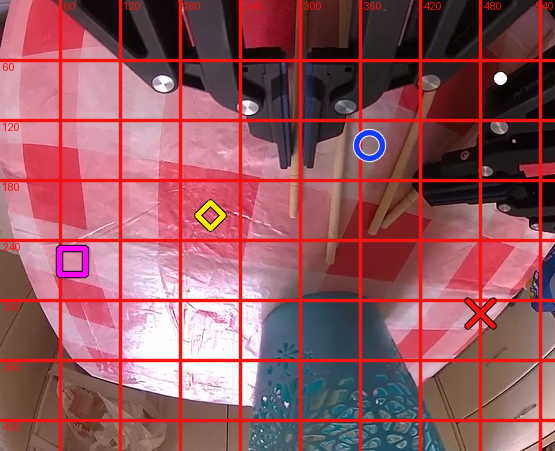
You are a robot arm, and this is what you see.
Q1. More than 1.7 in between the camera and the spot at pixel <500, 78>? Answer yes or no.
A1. yes

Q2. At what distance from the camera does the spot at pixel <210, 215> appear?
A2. approximately 6 in

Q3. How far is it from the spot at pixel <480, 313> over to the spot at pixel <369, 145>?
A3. approximately 9 in

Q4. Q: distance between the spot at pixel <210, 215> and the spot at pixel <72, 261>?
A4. approximately 5 in

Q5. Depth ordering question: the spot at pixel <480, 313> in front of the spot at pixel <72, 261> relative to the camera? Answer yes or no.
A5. no

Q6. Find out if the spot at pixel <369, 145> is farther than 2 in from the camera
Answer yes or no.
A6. yes

